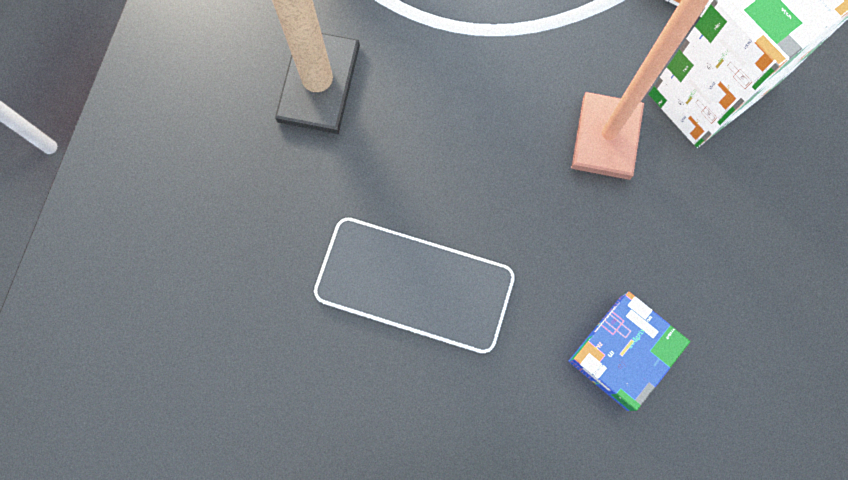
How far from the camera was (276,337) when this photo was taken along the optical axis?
653 millimetres

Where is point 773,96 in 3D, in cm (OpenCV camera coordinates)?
(31.3, -12.9, 70.0)

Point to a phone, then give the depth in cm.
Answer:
(415, 285), 65.4 cm

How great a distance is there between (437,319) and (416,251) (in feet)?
0.198

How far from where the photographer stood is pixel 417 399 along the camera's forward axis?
2.105 ft

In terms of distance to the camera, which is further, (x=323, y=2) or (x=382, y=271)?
(x=323, y=2)

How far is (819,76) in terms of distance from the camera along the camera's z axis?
0.705m

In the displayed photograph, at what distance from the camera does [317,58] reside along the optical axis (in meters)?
0.629

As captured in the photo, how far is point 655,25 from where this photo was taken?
71.6cm

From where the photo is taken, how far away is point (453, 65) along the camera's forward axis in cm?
70.8

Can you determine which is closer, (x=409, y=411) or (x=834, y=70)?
(x=409, y=411)

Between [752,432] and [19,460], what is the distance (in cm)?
59.4

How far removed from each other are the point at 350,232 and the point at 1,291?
1.091m

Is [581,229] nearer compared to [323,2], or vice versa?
[581,229]

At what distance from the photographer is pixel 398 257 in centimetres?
66.0

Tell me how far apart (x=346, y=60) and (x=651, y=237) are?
0.308 metres

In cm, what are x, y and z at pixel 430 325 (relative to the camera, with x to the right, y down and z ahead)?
(0.5, 7.1, 64.7)

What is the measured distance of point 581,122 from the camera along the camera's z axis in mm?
681
